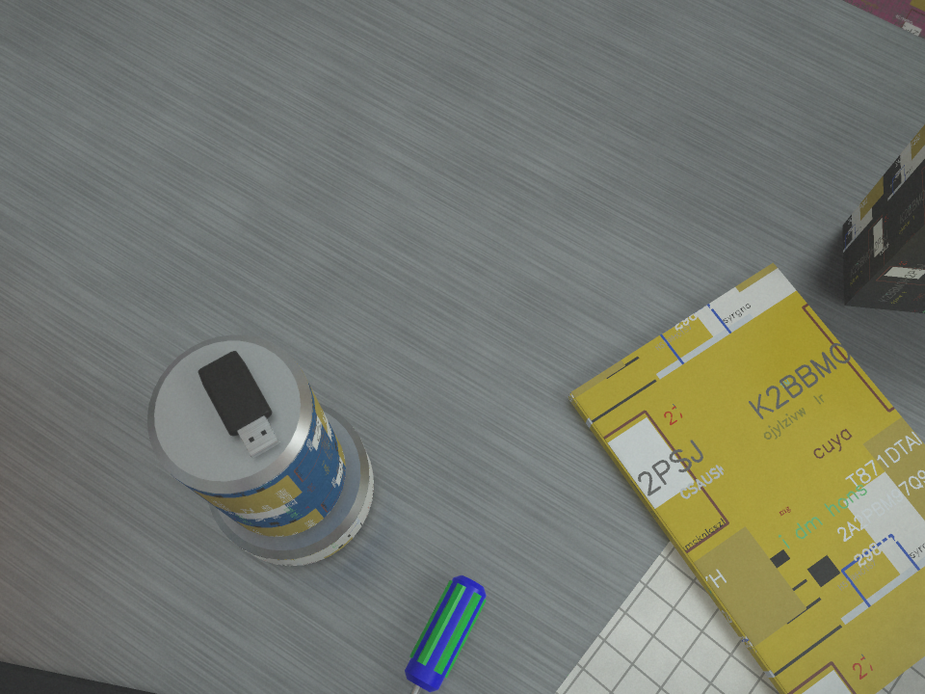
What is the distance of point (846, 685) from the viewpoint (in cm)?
48.4

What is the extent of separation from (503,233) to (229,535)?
9.31 inches

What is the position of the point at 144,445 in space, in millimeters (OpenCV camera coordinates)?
(-178, 55, 538)

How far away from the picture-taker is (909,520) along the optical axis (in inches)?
20.15

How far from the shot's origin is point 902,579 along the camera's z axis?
501 mm

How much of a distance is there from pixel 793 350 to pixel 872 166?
0.141m

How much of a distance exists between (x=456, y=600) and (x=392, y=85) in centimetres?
32.6

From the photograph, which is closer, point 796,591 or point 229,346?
point 229,346

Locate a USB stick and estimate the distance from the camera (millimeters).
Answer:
(239,402), 375 millimeters

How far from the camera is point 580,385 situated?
0.548 metres

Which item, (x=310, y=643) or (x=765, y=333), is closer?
(x=310, y=643)

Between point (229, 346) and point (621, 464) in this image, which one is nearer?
point (229, 346)

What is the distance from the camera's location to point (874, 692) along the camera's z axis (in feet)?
1.584

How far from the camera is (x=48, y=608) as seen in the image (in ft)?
1.668

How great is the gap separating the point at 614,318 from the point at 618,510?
112 millimetres

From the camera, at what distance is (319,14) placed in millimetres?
635

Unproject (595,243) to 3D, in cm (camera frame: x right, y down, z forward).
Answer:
(8.0, -6.2, 57.8)

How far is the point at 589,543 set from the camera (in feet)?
1.702
